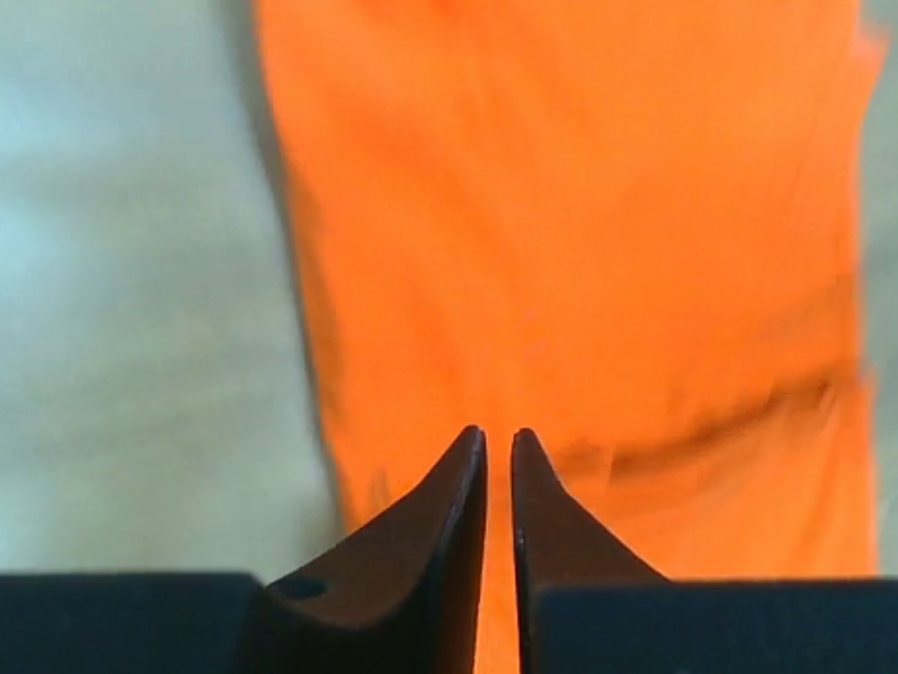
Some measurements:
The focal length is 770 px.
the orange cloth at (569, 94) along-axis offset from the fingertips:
13.6 centimetres
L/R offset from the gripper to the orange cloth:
right 1.9 centimetres
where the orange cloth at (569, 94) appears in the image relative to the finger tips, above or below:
above
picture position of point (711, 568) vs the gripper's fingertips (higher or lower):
lower
